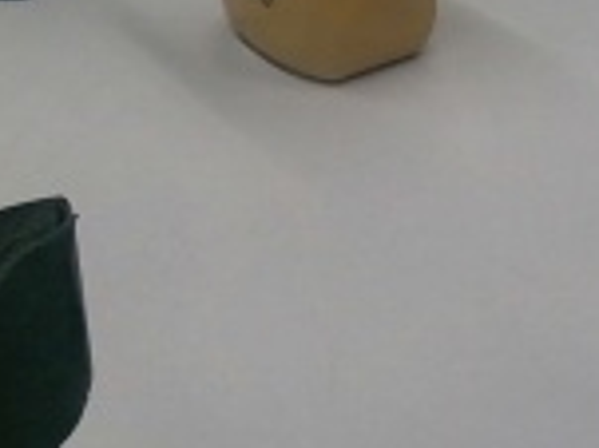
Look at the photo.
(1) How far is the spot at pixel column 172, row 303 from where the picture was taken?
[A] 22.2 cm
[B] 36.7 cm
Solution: [A] 22.2 cm
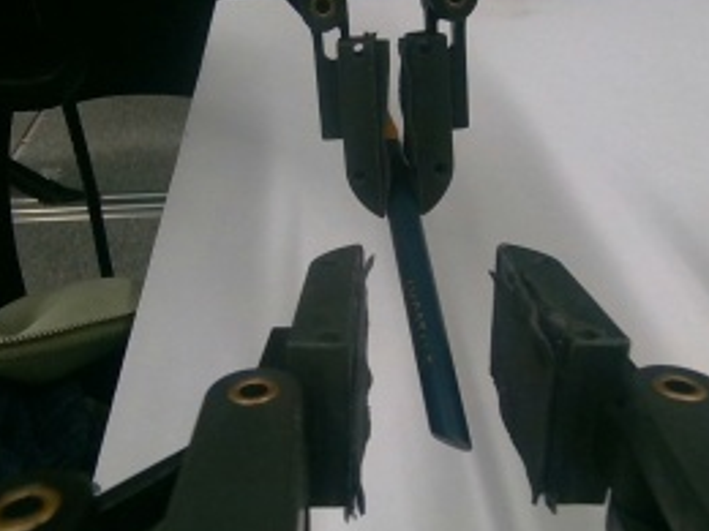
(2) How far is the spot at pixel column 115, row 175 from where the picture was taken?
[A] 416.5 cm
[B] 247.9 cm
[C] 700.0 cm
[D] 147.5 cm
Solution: [D] 147.5 cm
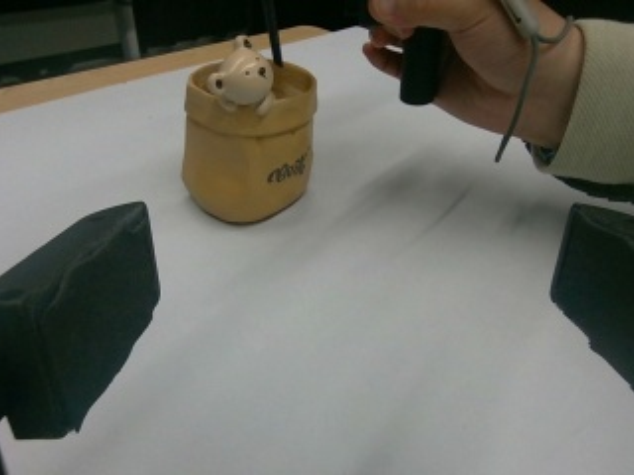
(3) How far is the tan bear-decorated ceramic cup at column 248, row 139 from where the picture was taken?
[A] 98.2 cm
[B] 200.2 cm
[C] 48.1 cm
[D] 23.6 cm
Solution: [D] 23.6 cm
